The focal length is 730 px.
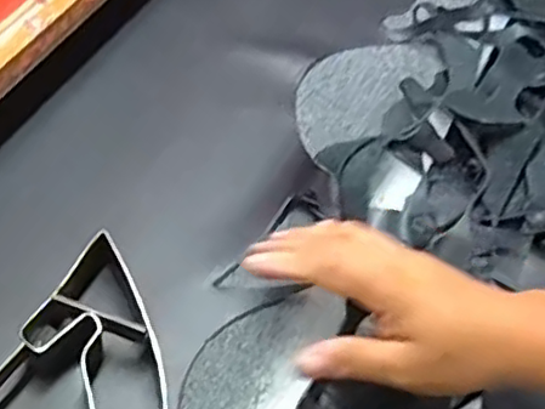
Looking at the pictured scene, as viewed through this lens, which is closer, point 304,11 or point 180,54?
point 180,54

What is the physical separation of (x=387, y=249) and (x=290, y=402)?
0.353 feet

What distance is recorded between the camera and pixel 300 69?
63.7 cm

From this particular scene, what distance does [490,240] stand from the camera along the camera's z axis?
1.907 feet

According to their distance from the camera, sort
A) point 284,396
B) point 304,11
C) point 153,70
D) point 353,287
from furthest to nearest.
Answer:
point 304,11 → point 153,70 → point 284,396 → point 353,287

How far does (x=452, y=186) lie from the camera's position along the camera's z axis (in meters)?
0.63

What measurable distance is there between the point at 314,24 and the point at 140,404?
15.77 inches

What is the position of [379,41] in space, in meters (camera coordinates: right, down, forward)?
(0.089, -0.138, 0.675)

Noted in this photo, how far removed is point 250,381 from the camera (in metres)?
0.44

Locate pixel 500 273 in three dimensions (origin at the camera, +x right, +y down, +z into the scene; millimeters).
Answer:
(168, 54, 574)

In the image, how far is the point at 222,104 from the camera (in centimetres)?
60.0

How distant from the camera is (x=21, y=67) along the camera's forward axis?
0.52 metres

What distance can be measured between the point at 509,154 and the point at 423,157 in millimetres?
76

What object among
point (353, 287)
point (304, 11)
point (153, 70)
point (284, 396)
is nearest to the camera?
point (353, 287)

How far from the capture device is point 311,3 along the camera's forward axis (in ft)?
2.33

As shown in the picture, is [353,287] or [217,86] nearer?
[353,287]

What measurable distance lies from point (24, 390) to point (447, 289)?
24.6 centimetres

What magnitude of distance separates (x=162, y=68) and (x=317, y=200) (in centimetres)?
18.9

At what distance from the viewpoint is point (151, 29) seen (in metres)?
0.64

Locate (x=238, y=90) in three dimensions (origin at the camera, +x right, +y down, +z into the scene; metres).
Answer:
(-0.030, -0.092, 0.614)

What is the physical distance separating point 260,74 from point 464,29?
205 mm

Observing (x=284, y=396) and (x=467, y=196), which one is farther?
(x=467, y=196)

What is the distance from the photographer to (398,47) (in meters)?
0.67
